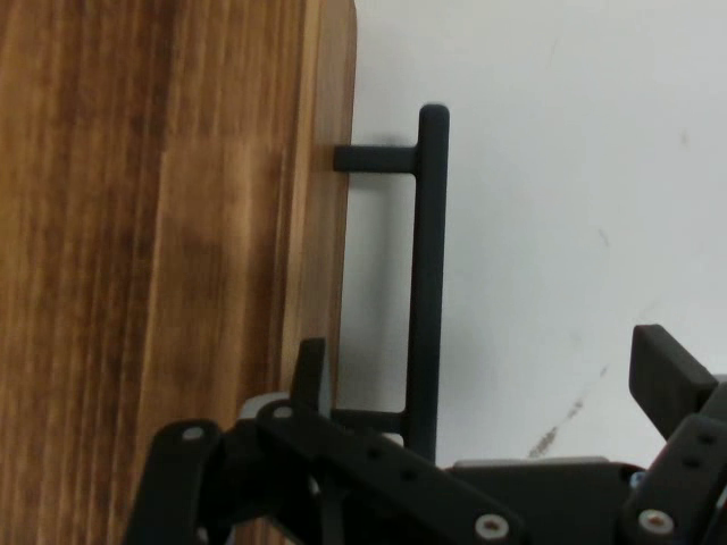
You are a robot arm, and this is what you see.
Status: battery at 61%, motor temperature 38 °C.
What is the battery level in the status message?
61%
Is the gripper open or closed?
It is open.
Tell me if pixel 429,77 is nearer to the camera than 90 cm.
yes
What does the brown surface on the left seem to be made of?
Wood
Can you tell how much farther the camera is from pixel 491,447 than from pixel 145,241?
roughly 9.2 cm
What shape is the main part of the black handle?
It is a long, straight bar.
